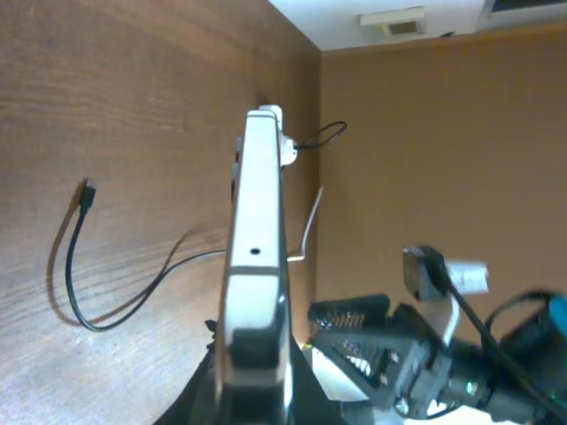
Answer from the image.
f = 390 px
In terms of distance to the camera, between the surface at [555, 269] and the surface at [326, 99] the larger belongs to the surface at [326, 99].
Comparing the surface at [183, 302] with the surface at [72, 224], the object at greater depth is the surface at [183, 302].
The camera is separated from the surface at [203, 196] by 0.54 m.
